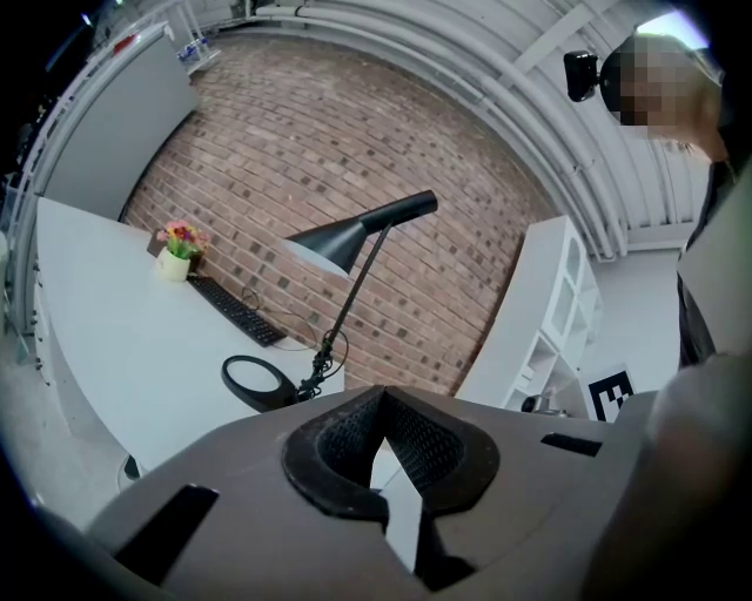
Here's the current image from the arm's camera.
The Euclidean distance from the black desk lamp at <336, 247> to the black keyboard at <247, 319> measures 43.2 centimeters.
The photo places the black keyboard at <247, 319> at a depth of 49.0 centimeters.
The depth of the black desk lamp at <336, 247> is 28.9 centimeters.
